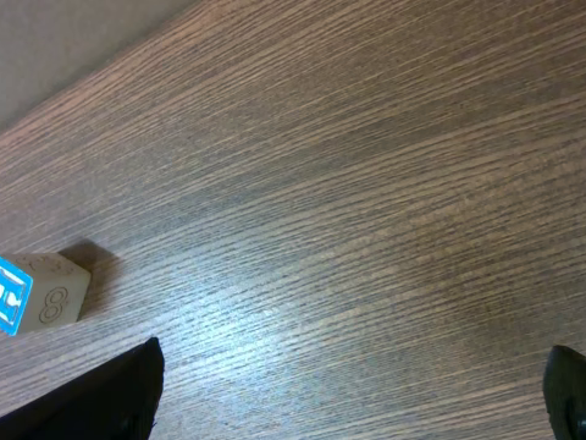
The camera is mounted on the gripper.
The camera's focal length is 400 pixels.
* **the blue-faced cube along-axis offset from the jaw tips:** 0.076 metres.
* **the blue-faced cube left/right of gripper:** Left.
